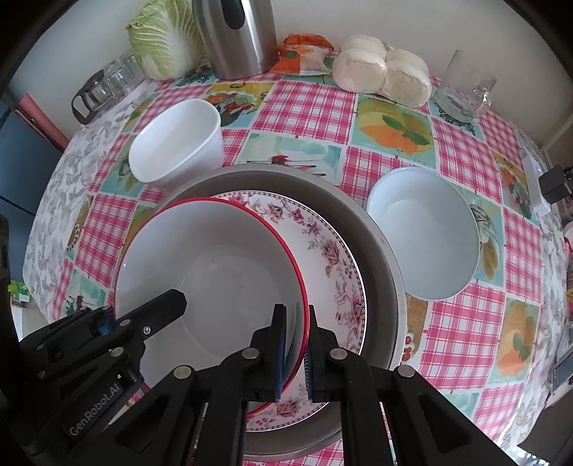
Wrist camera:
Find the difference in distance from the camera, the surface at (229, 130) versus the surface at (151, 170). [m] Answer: about 0.041 m
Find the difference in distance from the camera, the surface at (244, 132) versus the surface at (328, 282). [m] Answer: about 0.089 m
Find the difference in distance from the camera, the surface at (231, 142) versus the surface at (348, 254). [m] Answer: about 0.104 m
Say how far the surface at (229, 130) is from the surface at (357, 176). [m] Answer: about 0.176 m
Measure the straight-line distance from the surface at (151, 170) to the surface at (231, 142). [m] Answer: about 0.107 m
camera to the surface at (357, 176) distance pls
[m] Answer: about 0.221 m
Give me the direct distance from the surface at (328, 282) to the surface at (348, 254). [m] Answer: about 0.028 m
